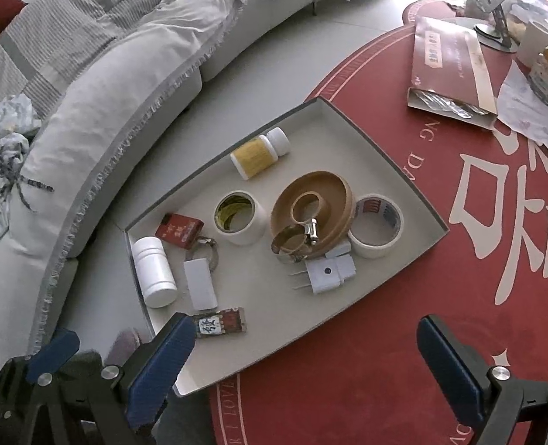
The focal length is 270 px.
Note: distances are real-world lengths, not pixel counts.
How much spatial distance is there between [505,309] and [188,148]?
106.7 centimetres

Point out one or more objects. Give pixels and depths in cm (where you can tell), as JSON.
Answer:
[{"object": "brown ring dish", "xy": [333, 202]}, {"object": "grey sofa", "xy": [128, 71], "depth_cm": 62.2}, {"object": "red table", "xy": [390, 376], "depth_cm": 19.3}, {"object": "brown box", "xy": [447, 66], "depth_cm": 28.5}, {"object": "shallow grey tray", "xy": [368, 275], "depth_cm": 23.0}, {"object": "metal clamp", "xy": [299, 241], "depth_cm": 23.2}]

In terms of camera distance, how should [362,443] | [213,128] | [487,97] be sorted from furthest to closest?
1. [213,128]
2. [487,97]
3. [362,443]

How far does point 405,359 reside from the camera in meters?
0.195

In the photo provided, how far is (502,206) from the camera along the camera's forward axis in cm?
21.8

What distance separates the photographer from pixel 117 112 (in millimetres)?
643

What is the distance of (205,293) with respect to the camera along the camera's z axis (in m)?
0.253

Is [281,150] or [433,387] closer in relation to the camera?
[433,387]

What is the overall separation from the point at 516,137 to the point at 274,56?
1166mm

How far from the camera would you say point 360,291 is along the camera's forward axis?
8.92 inches

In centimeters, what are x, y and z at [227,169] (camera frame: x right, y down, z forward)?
(-5.5, -6.3, 31.1)

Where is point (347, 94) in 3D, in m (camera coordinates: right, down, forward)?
(0.096, -0.178, 0.330)

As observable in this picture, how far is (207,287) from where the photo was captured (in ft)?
0.832

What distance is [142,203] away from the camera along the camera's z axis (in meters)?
0.961

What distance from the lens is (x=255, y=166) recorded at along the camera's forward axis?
28.6 centimetres

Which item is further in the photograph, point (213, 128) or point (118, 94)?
point (213, 128)

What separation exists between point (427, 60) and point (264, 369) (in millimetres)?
452

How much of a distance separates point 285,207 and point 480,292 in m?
0.211
